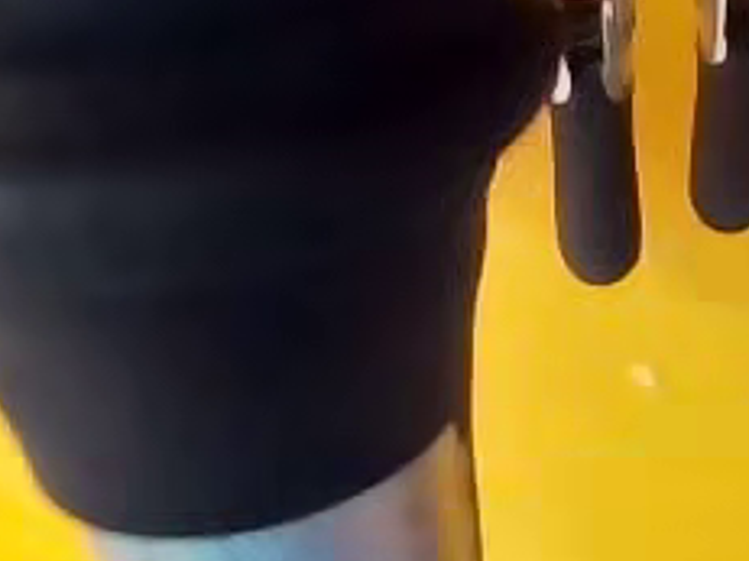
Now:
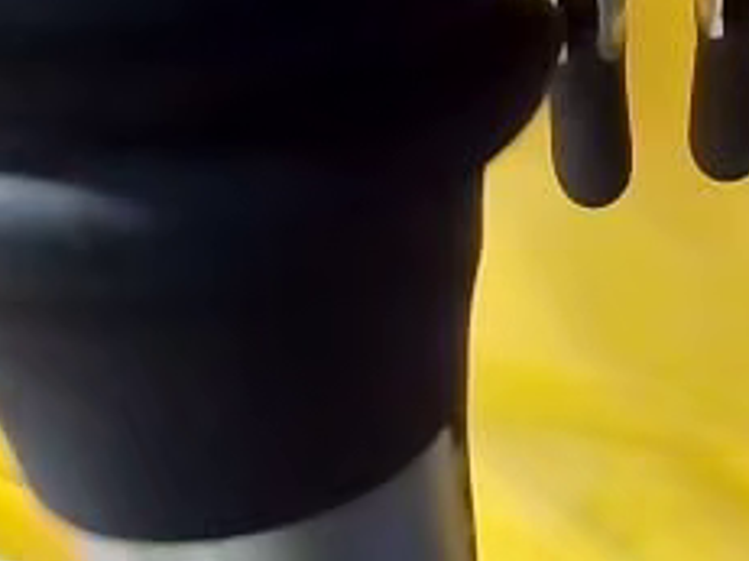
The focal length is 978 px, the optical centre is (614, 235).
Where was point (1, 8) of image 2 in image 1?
on the gripper
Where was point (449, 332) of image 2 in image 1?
on the gripper
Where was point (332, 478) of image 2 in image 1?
on the gripper
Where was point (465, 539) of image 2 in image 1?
on the gripper
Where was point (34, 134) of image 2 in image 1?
on the gripper
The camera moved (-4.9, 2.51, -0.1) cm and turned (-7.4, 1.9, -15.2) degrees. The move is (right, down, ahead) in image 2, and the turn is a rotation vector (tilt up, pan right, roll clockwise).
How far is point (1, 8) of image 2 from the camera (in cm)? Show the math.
Same point in image 1: it moves with the camera, so can't triangulate
Depth ≈ 4.6 cm
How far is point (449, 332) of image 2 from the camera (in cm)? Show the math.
Same point in image 1: it moves with the camera, so can't triangulate
Depth ≈ 6.7 cm
